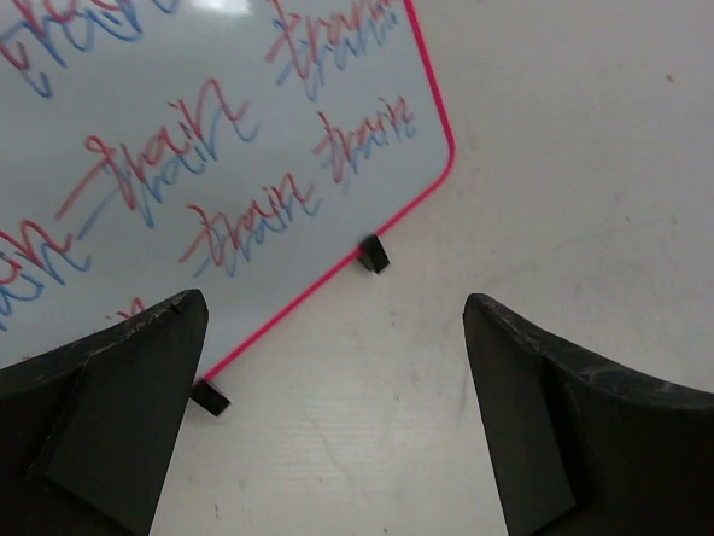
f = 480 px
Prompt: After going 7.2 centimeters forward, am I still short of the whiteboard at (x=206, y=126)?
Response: yep

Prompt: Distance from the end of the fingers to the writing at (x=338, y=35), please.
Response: 17.9 centimeters

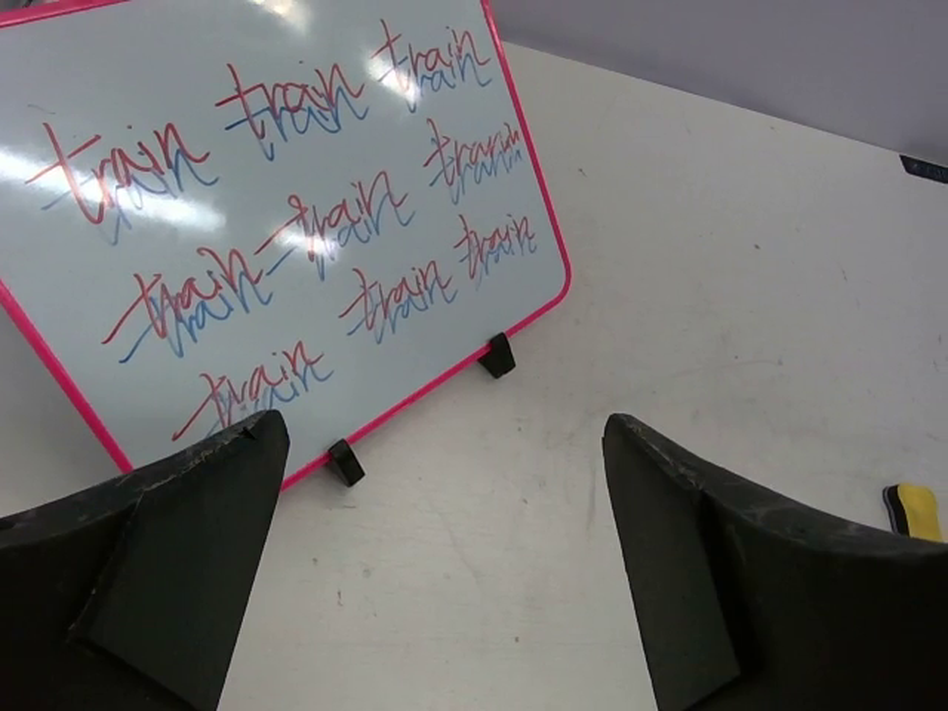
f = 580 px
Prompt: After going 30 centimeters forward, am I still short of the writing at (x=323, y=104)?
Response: nope

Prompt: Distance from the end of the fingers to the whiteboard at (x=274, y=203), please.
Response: 24.4 centimeters

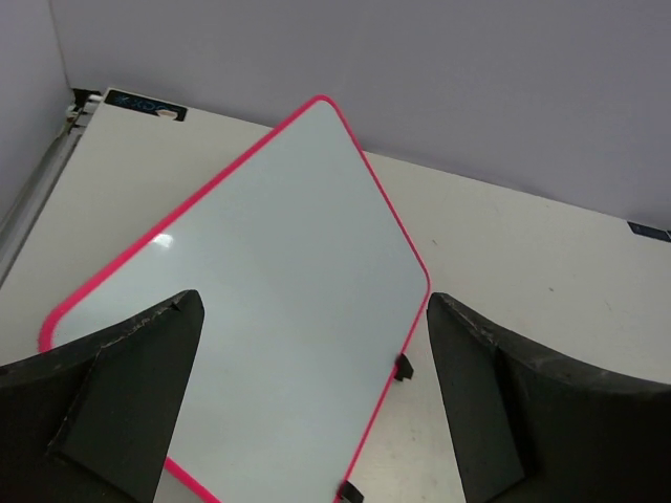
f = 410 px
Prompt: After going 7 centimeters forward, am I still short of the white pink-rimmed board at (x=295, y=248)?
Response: yep

